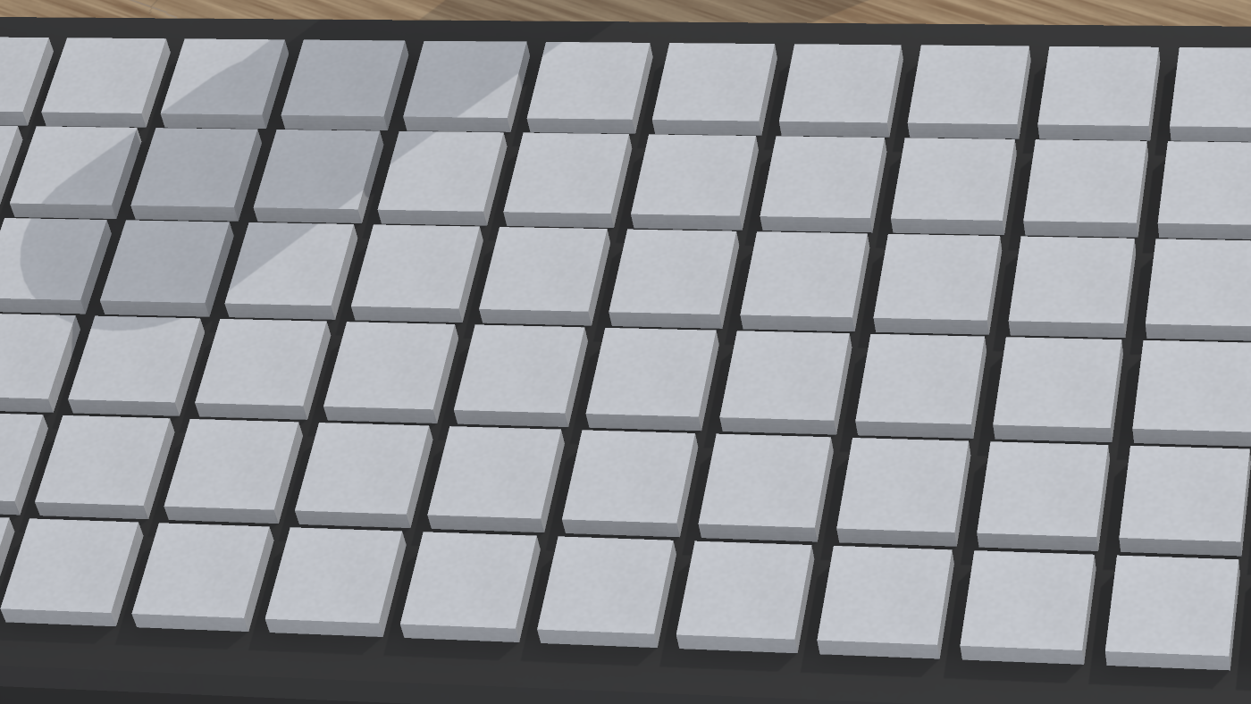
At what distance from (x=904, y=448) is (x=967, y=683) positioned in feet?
0.129

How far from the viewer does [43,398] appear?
25.39 inches

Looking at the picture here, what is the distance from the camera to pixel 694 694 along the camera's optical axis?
59.5 cm

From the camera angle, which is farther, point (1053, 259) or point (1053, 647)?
point (1053, 259)

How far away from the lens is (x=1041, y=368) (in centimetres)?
62.0

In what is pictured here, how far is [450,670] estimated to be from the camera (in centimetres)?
60.4

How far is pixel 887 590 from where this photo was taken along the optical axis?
598 mm

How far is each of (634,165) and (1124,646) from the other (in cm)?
11.9

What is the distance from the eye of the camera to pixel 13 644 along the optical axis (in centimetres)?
61.9

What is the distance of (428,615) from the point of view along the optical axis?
60.7cm

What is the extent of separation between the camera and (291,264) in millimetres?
655

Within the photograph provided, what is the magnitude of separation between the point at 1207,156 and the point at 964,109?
3.7cm

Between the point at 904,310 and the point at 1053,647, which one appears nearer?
the point at 1053,647

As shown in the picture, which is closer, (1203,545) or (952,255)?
(1203,545)

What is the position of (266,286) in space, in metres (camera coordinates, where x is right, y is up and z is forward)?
(-0.052, 0.009, 0.653)

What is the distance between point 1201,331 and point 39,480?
0.540 ft

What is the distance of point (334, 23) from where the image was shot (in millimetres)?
692

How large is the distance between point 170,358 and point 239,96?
0.172 ft

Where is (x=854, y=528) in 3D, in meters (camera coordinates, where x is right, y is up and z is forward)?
(0.031, -0.024, 0.606)

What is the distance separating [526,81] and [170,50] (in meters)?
0.058

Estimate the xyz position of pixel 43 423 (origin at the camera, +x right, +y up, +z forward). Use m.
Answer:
(-0.083, -0.010, 0.643)
